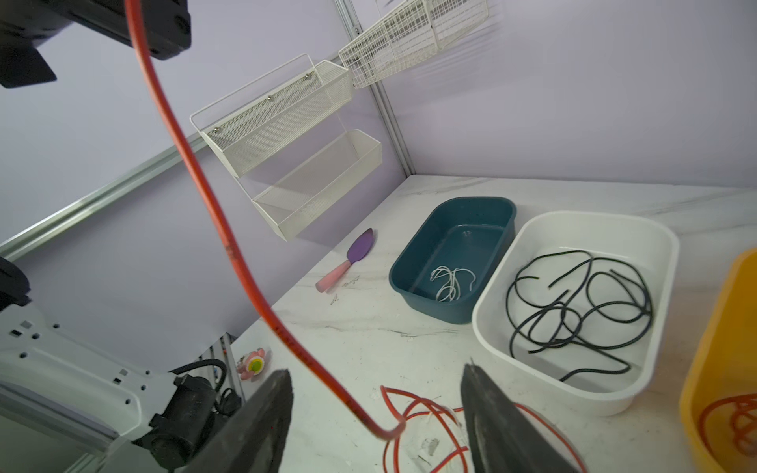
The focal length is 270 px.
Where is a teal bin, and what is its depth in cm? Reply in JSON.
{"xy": [466, 233], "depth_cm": 55.2}
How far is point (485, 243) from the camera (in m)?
0.508
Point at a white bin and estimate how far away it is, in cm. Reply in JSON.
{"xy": [632, 239], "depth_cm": 34.9}
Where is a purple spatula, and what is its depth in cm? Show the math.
Pixel: (358, 250)
Edges: (320, 292), (373, 234)
Apparent size = sqrt((373 - 320)^2 + (292 - 234)^2) = 79 px
Real size ≈ 19.5 cm
Depth = focal length * real size / apparent size = 270 * 19.5 / 79 = 66.6 cm
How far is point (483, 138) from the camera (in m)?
0.661
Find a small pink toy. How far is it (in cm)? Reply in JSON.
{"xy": [250, 365], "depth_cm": 51.3}
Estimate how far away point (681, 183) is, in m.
0.441
